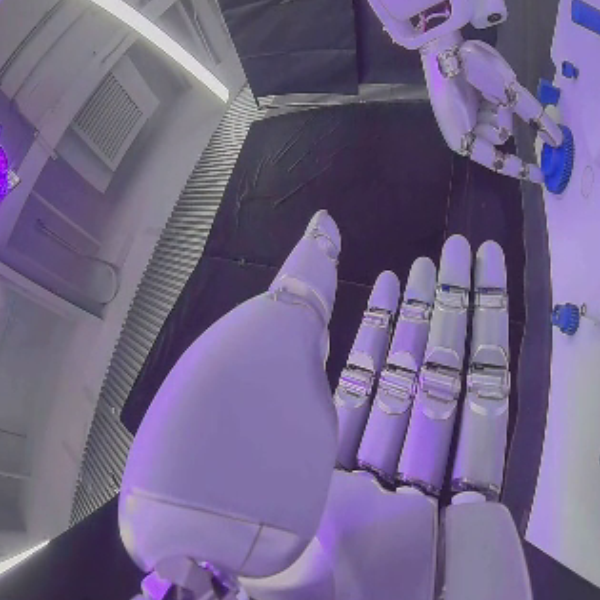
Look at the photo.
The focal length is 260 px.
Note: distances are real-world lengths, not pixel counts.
straight-line distance the point at column 374, row 212 to the point at column 223, row 111	146.2cm
the point at column 374, row 212 camera depth	84.9cm
deeper of the point at column 153, row 338 and the point at column 84, row 191	the point at column 84, row 191
est. distance the point at column 437, row 140 to the point at column 153, row 338	138.3cm
the point at column 75, row 298 to the point at column 84, row 191 dist	61.3cm
distance from camera to the point at column 437, row 140	84.7cm
depth at the point at column 223, row 111	169.2cm
